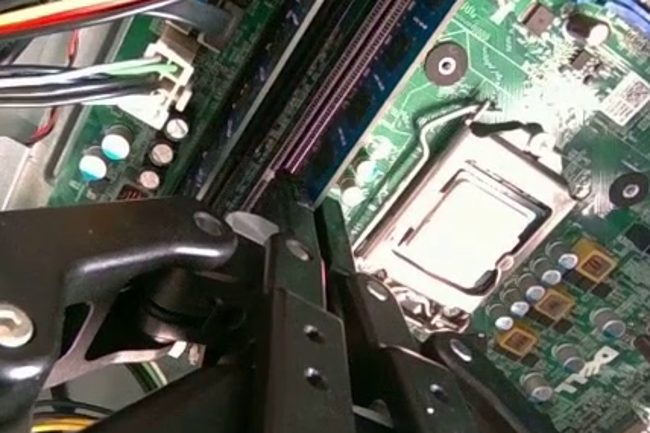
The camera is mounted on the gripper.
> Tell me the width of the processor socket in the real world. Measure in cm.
5.5 centimeters
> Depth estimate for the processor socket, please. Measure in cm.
18.6 centimeters
